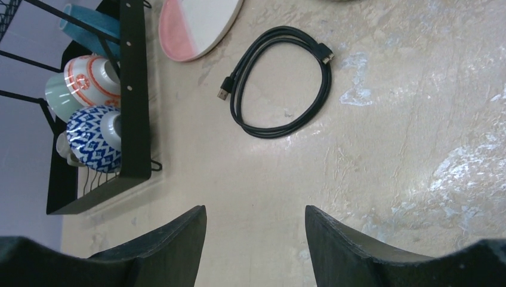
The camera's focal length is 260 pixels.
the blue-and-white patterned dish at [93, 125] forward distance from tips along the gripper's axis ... 8.7 in.
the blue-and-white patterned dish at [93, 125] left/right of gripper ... Left.
